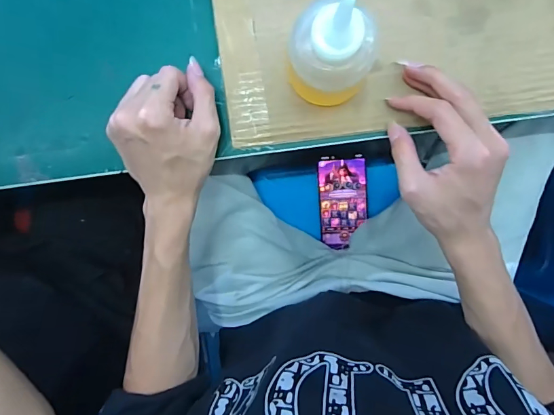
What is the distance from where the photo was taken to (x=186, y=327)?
375 mm

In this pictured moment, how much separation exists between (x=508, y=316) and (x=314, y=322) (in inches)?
6.52

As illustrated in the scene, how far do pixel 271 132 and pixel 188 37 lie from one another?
109mm

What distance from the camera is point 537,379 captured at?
1.092 ft

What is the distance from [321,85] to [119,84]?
20.6 cm

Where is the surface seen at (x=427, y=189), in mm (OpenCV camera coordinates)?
(114, -14, 299)

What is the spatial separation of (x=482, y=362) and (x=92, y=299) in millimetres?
472

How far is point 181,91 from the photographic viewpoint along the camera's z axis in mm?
318

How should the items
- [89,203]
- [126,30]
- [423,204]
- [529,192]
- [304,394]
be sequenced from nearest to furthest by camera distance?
1. [304,394]
2. [423,204]
3. [126,30]
4. [529,192]
5. [89,203]

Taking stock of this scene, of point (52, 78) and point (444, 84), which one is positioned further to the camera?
point (52, 78)

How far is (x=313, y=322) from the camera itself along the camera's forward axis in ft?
1.247

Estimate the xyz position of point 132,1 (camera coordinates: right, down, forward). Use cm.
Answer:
(-12.5, -17.8, 34.0)

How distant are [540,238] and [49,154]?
73.3 cm

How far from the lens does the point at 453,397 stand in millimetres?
279

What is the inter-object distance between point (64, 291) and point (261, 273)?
0.270 metres

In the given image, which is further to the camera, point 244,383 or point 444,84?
point 244,383

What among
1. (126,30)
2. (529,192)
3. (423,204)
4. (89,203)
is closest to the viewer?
(423,204)

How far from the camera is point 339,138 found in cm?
34.7

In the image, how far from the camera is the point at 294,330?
1.232 ft

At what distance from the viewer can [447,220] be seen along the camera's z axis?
307 millimetres

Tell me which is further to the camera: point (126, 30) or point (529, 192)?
point (529, 192)

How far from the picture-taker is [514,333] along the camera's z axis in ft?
1.074

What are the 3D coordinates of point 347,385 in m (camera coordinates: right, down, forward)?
(0.052, 0.132, 0.290)
